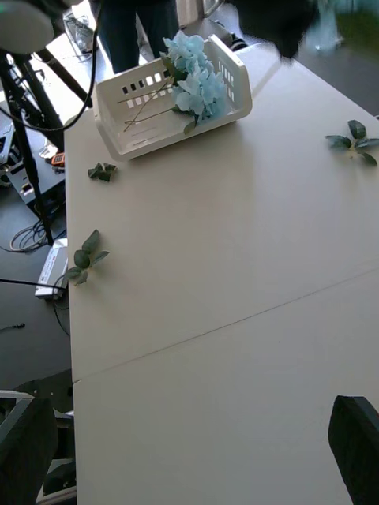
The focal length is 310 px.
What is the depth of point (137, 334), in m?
0.51
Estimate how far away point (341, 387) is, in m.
0.39
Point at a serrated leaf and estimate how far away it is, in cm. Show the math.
Location: (94, 239)
Endpoints: (85, 251), (99, 235)
Apparent span = √((99 − 85)² + (251 − 235)²) = 21 px
Actual span ≈ 4.5 cm
Distance from the camera = focal length × actual span ÷ apparent span = 310 × 4.5 ÷ 21 = 66.4 cm
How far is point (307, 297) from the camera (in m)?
0.47
